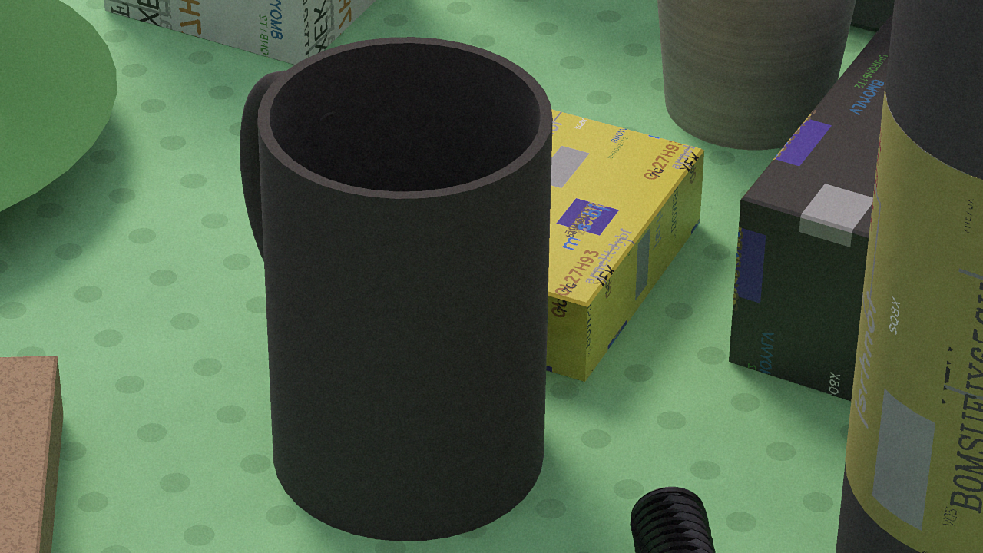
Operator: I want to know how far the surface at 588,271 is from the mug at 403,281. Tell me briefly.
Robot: ~0.111 metres
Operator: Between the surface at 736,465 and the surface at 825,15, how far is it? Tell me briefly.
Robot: Around 0.165 metres, point to point.
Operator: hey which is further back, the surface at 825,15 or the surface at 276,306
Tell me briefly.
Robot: The surface at 825,15 is farther.
